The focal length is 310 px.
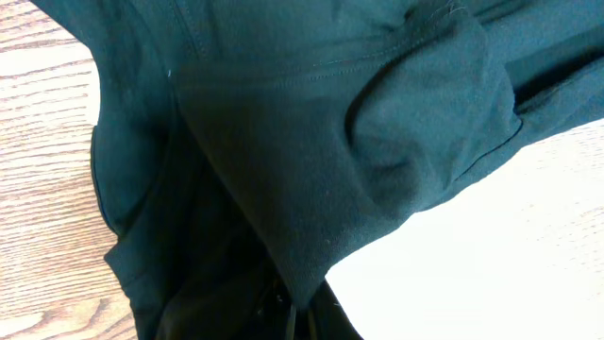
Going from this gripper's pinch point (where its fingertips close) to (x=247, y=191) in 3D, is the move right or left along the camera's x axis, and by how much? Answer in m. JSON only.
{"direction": "left", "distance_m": 0.030}

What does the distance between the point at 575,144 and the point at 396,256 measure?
5.89 inches

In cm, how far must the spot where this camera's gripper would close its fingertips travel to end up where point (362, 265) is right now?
14.6

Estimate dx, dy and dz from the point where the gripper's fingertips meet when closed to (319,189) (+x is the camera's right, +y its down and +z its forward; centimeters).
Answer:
(1.0, -2.3, 7.5)

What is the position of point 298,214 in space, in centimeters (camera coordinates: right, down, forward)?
(-0.2, 2.4, 17.0)

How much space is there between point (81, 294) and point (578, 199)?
370 mm

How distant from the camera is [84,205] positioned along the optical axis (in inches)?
7.35

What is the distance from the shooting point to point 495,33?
0.170 m

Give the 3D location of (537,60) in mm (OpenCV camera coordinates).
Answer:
(141, -66, 182)

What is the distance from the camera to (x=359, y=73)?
169mm

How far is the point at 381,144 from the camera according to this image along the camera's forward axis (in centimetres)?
17.3

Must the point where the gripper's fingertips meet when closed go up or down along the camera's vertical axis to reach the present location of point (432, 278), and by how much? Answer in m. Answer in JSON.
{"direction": "down", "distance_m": 0.052}

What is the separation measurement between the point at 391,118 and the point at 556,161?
145 mm

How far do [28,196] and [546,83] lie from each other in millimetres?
322

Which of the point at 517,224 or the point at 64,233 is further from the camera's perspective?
the point at 517,224

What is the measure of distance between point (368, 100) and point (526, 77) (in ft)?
0.339

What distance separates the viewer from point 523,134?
18.9 cm

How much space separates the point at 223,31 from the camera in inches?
6.26

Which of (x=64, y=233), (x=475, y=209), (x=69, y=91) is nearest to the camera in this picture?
(x=69, y=91)

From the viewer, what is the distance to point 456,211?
8.78 inches

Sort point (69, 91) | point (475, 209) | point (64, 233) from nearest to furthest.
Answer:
point (69, 91) < point (64, 233) < point (475, 209)

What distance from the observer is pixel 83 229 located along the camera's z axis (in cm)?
19.2

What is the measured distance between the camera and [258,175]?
0.169 metres

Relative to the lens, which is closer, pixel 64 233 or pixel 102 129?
pixel 102 129

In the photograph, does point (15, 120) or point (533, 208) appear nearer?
point (15, 120)

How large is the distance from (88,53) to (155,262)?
12.1 centimetres

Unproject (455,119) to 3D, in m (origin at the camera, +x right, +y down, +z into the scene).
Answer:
(0.088, -0.030, 0.176)
